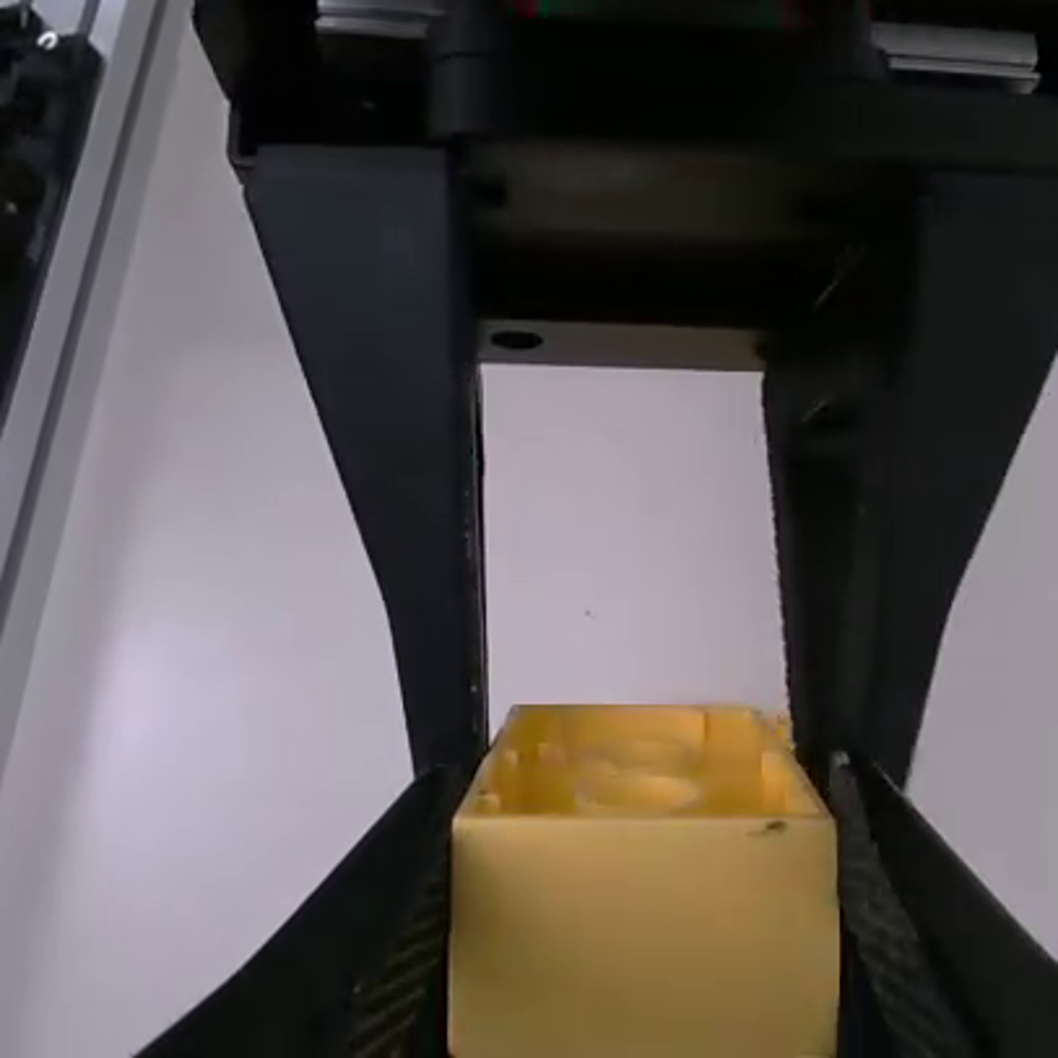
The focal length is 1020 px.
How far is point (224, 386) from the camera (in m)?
0.421
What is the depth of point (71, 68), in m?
0.443
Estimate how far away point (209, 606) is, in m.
0.384
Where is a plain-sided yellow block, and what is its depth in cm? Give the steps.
Position in the image: (645, 903)
Opposite edges: (453, 882), (835, 882)
Span in pixels = 835 - 453 = 382 px
Actual span ≈ 3.0 cm
Distance from the camera = focal length · actual span / span in pixels = 1020 · 3.0 / 382 = 8.0 cm
